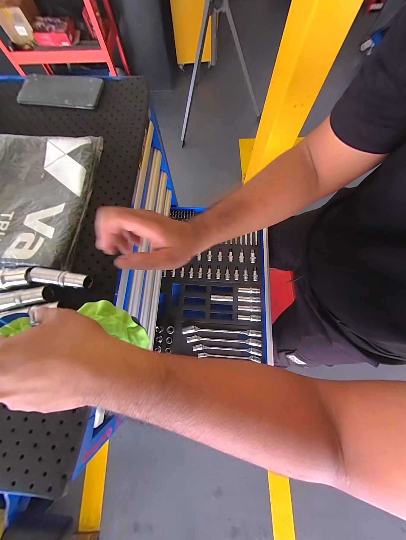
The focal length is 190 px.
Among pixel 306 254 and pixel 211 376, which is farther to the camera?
pixel 306 254

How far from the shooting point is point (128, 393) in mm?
155

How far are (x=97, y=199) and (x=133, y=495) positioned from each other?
155.0cm

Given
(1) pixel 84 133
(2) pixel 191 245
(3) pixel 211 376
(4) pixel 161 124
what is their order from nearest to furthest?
(3) pixel 211 376 → (2) pixel 191 245 → (1) pixel 84 133 → (4) pixel 161 124

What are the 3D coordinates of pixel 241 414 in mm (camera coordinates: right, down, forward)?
(34, 127, 165)

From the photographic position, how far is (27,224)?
0.295m

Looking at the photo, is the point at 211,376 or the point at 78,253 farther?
the point at 78,253

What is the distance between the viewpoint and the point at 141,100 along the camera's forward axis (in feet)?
1.221

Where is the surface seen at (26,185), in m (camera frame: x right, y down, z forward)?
(-0.294, -0.141, 0.312)

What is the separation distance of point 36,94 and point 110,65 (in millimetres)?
1509

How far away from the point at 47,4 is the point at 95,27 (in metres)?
0.307

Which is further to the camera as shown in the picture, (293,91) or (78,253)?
(293,91)

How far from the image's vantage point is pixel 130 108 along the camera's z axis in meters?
0.371

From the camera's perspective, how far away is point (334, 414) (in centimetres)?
17.8

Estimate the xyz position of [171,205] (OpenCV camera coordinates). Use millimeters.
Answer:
(-125, -255, 736)

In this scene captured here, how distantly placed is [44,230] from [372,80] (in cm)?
44.9

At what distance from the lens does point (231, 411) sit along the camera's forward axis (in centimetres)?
16.5

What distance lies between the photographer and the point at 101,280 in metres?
0.277

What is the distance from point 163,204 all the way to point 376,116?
1.920 feet

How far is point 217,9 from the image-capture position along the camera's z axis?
1074 mm

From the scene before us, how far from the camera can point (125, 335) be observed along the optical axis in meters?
0.238

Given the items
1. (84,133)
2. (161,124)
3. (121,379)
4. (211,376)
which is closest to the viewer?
(121,379)

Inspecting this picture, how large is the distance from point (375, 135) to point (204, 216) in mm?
221
